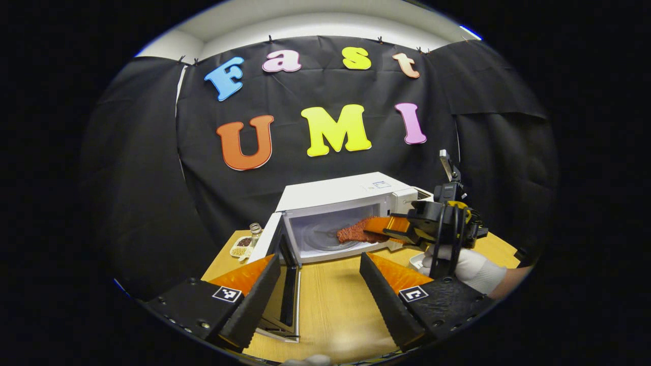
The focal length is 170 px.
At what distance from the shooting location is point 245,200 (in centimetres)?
78.0

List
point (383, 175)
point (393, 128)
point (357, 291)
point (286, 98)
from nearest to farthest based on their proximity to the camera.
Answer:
1. point (357, 291)
2. point (383, 175)
3. point (286, 98)
4. point (393, 128)

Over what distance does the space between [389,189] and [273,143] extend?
0.609m

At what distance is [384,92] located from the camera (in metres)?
0.804

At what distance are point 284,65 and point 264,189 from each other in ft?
2.756

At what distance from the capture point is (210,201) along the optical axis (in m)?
0.740

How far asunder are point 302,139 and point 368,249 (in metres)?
0.659

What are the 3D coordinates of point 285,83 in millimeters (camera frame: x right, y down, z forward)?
(-217, -645, 722)

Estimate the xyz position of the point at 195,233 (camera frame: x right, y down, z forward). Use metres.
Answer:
(-0.710, 0.303, 0.647)

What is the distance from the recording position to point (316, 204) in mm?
417

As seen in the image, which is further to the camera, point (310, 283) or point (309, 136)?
point (309, 136)

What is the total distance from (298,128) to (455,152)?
111.5cm

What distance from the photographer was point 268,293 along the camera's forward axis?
0.310ft

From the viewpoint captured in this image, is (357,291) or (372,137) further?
(372,137)

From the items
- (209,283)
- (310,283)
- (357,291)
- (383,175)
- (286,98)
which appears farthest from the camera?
(286,98)

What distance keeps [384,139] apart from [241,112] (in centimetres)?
81.9

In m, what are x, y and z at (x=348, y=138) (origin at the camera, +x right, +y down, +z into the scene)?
(0.132, -0.292, 0.844)

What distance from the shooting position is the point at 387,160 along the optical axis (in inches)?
34.73

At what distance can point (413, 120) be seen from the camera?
2.730 ft

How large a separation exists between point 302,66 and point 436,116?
3.122 ft

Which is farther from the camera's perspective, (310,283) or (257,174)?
(257,174)

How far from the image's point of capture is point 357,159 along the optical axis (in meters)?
0.869

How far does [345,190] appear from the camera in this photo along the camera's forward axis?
1.653ft
